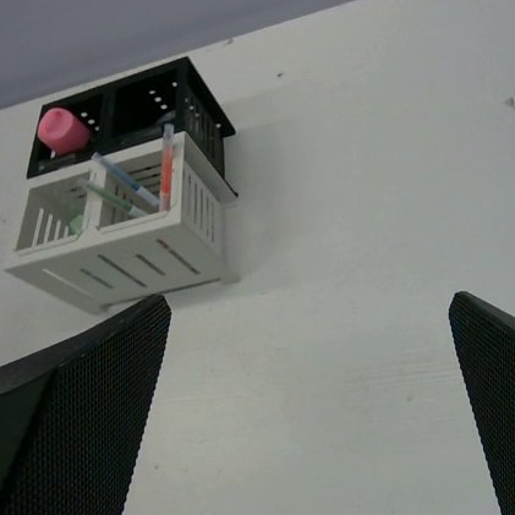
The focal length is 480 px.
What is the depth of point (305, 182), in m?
0.558
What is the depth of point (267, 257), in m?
0.526
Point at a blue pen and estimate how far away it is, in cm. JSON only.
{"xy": [98, 157], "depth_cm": 46.2}
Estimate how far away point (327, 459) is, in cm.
41.4
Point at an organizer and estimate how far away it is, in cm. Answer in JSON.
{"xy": [122, 257], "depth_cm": 45.1}
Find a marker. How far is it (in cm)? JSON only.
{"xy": [89, 186], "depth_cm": 44.2}
